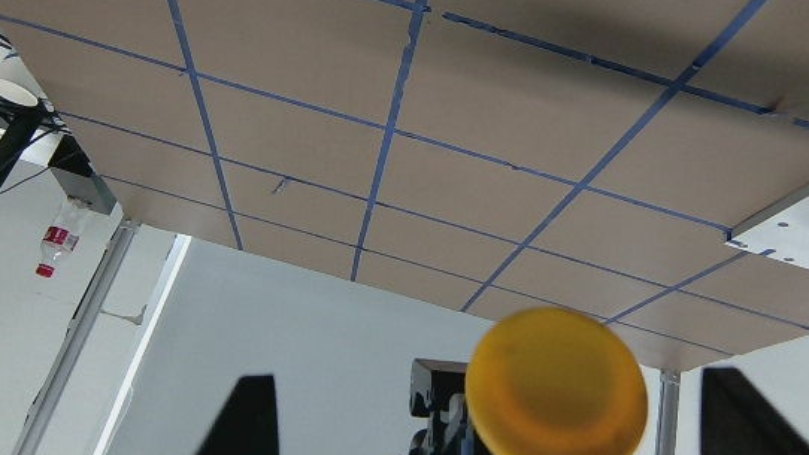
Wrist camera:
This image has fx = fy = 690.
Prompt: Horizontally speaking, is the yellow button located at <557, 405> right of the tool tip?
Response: Yes.

